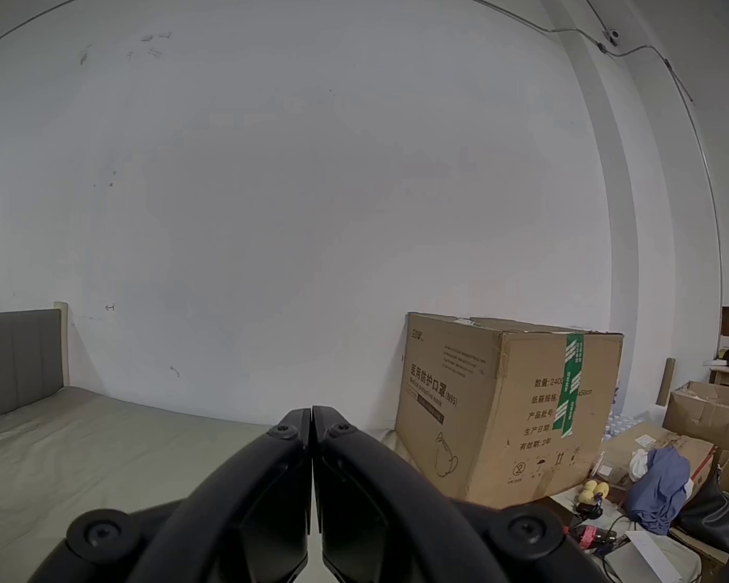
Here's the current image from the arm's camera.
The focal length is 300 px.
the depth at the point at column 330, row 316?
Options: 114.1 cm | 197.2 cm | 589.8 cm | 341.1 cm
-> 114.1 cm
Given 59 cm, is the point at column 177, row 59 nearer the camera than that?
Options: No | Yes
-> No
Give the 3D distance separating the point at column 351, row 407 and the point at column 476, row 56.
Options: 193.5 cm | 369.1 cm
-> 193.5 cm
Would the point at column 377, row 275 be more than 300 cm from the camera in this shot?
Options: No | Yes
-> No
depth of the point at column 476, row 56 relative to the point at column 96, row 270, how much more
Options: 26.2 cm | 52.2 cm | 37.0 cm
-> 37.0 cm
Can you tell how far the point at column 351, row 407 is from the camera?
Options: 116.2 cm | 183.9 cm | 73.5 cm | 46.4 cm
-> 116.2 cm
